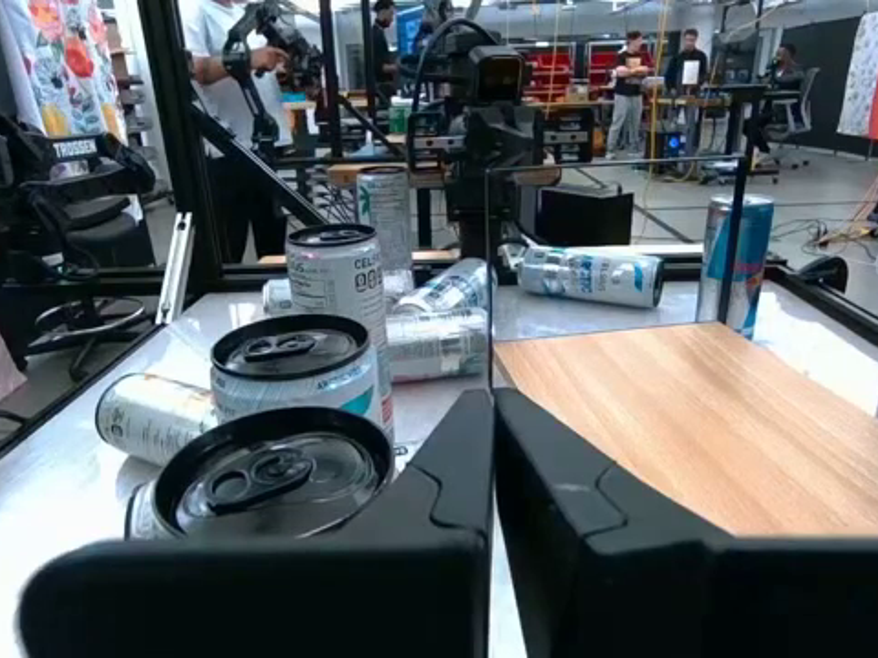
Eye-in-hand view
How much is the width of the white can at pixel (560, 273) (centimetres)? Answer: 5.3 cm
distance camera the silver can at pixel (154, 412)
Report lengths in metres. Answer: 0.383 m
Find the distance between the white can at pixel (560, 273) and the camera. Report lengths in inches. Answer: 26.8 in
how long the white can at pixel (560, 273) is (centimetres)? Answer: 15.8 cm
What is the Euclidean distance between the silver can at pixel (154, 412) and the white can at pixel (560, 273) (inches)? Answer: 18.0 in
